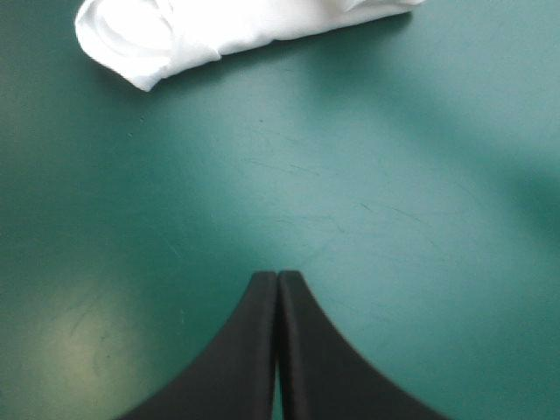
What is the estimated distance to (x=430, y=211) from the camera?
314mm

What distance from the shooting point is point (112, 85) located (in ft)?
1.055

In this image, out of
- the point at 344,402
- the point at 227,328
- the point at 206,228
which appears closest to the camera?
the point at 344,402

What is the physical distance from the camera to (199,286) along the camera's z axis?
0.985 feet

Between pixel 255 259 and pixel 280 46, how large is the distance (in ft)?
0.526

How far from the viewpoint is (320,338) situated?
8.3cm

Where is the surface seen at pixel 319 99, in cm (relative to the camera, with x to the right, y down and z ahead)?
(3.2, -6.7, 32.3)

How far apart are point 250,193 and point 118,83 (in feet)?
0.421

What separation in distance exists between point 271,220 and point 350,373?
0.773 ft

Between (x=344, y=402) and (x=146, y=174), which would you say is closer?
(x=344, y=402)

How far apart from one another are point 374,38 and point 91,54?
0.683 ft

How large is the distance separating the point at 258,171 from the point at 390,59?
132mm

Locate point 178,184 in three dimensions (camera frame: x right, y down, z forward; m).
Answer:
(-0.070, -0.003, 0.310)

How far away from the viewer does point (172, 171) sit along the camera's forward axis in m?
0.311

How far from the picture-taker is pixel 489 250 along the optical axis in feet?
1.021

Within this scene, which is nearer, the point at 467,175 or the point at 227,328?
the point at 227,328

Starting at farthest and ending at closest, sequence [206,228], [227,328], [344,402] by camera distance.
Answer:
[206,228]
[227,328]
[344,402]

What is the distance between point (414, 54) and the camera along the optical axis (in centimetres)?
33.0

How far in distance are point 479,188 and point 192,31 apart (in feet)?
0.780

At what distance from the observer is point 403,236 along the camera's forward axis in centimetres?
31.0

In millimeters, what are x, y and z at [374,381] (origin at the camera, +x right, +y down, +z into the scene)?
(15, 30, 69)

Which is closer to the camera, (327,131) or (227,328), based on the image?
(227,328)

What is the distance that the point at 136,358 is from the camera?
0.956 feet
